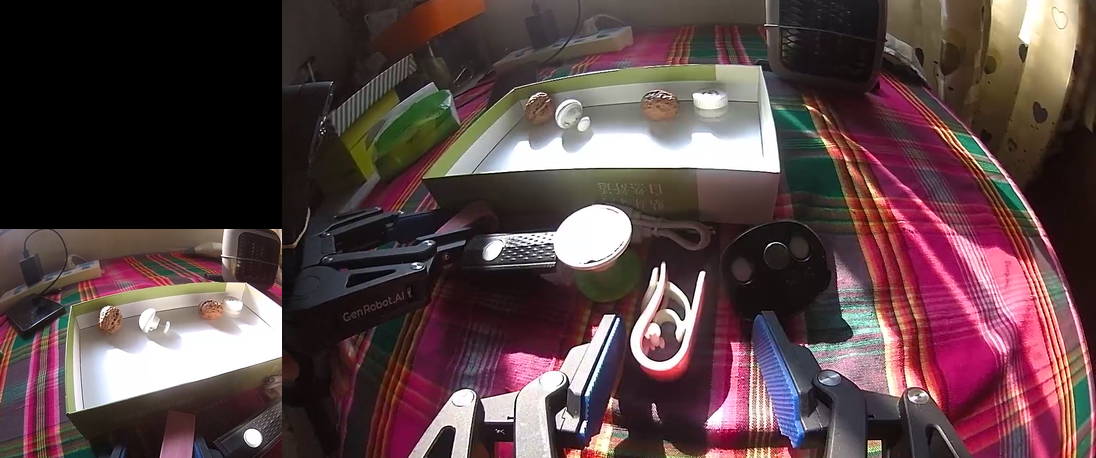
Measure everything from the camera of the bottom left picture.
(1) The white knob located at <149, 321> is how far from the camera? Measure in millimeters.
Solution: Approximately 192 mm.
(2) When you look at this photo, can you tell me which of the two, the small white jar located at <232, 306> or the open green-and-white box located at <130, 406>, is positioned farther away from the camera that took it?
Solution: The small white jar is the more distant one.
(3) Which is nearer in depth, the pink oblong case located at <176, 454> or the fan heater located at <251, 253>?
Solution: It looks like the pink oblong case is nearer.
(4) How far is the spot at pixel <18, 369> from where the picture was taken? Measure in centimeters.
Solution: Close to 19 cm.
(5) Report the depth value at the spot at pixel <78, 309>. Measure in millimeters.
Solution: Maybe 210 mm.
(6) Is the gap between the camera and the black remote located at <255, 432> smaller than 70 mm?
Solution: no
